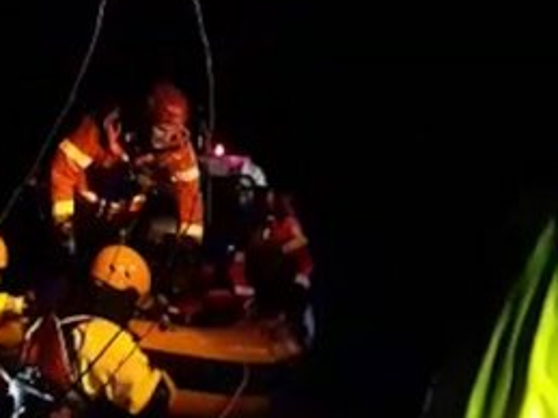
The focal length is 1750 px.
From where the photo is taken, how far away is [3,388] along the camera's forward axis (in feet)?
20.7

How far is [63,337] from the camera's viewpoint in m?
6.34

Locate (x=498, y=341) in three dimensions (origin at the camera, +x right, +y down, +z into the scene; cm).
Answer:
(21, 13, 170)

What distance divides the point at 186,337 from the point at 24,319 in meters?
1.00

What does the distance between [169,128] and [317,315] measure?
170 centimetres

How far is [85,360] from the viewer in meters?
6.33

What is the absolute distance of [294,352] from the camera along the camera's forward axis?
26.0 ft

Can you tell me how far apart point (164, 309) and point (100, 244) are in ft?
3.19

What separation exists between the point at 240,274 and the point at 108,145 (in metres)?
1.07

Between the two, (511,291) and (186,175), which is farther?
(186,175)

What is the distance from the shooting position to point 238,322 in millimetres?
7890

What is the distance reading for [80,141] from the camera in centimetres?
861

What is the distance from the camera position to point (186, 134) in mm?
8553

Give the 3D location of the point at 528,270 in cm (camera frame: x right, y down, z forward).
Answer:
(24, 6, 168)

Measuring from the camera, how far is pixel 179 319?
766cm

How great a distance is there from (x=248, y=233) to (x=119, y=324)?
226 centimetres

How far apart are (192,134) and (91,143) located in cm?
71

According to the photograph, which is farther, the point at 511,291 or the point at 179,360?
the point at 179,360

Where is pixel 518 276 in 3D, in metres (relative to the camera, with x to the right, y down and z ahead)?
(0.23, 0.06, 1.70)

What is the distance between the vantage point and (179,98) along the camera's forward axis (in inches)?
334
